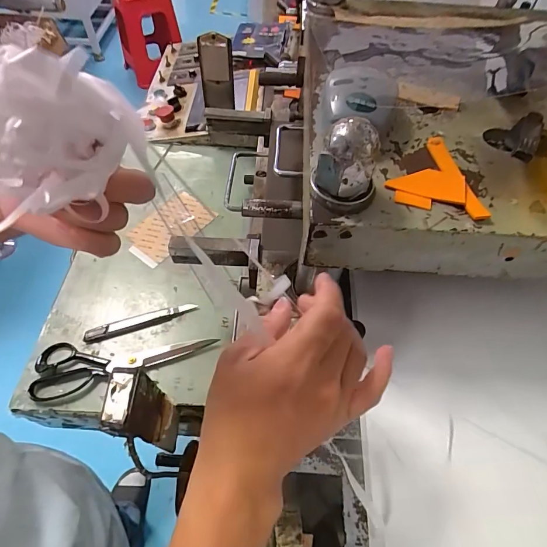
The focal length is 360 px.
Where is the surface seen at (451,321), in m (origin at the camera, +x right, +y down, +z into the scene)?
(0.201, 0.054, 0.407)

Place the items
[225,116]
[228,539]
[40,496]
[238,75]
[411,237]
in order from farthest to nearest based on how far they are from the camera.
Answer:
[238,75], [225,116], [40,496], [411,237], [228,539]

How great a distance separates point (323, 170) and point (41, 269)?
1634mm

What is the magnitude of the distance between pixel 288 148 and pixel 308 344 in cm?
46.5

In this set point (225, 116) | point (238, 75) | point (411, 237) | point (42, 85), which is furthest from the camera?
point (238, 75)

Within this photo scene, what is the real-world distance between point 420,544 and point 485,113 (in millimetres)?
412

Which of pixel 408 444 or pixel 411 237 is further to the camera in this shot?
pixel 408 444

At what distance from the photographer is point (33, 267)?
1562mm

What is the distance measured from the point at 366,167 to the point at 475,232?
10.5cm

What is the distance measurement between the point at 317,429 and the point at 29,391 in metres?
0.453

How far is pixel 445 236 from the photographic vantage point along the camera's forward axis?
28.8 cm

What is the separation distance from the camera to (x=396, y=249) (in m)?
0.304

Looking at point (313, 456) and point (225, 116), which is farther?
point (225, 116)

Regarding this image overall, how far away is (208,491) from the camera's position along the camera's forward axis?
202mm

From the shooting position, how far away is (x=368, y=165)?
259 millimetres

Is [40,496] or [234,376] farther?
[40,496]

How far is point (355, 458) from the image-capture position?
1.091ft

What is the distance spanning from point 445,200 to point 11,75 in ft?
0.947

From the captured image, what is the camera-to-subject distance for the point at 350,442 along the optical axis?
0.342 m

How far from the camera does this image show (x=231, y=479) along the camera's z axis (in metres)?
0.204

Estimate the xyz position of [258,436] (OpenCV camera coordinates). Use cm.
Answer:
(-0.9, 9.2, 20.3)

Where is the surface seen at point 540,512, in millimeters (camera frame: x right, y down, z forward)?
(234, 210, 317)

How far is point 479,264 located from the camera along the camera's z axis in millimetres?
314
